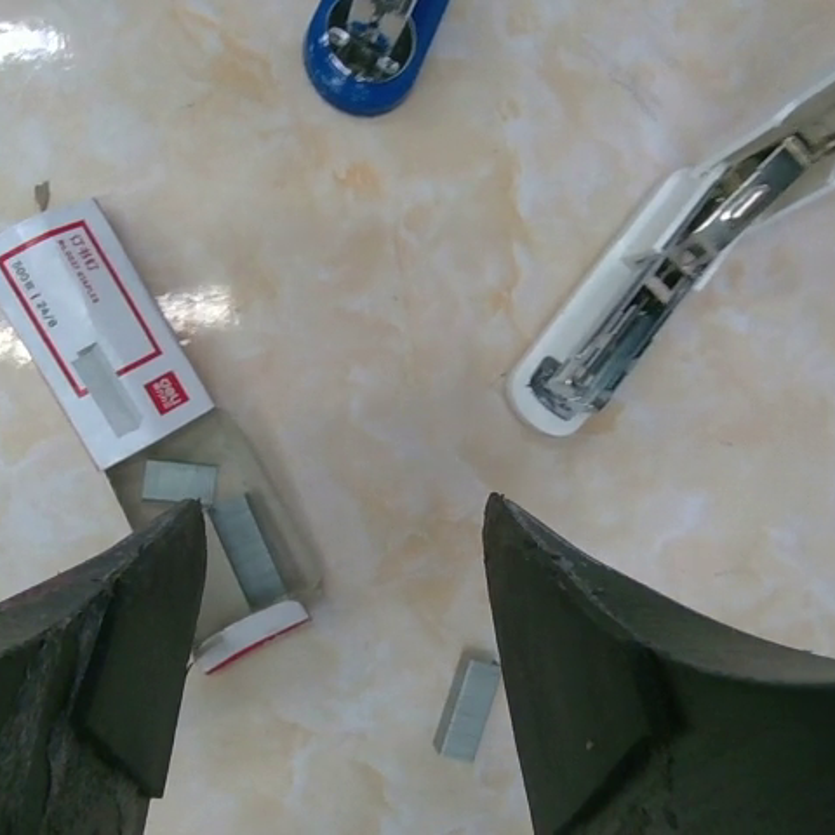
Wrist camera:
### Relative to my fingertips, how far to the side is the blue stapler at (x=366, y=51)? Report lengths in centimetres.
right 0.5 cm

### how much further does the gripper need to advance to be level with the blue stapler at (x=366, y=51)
Report lengths in centimetres.
about 13.8 cm

